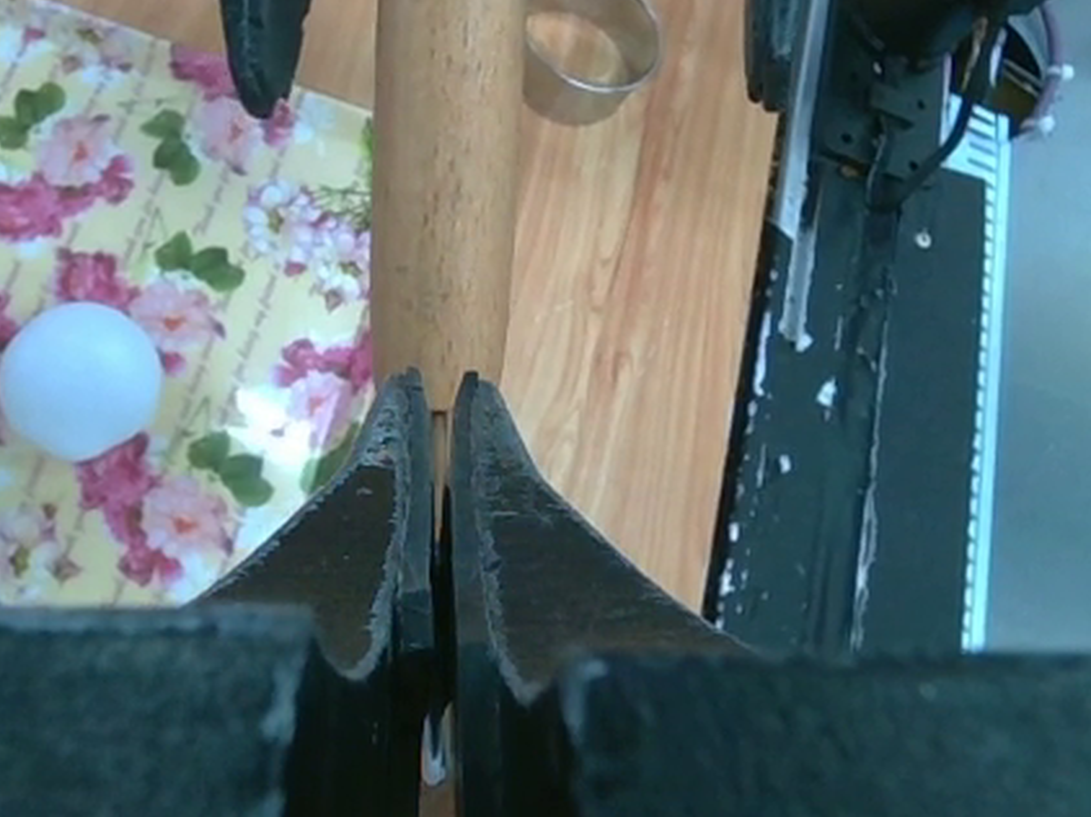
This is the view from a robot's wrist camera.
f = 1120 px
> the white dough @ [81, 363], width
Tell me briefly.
About 56 millimetres.
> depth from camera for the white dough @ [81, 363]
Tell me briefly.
The depth is 404 millimetres.
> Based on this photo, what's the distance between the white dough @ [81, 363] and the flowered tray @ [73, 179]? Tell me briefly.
It's about 96 millimetres.
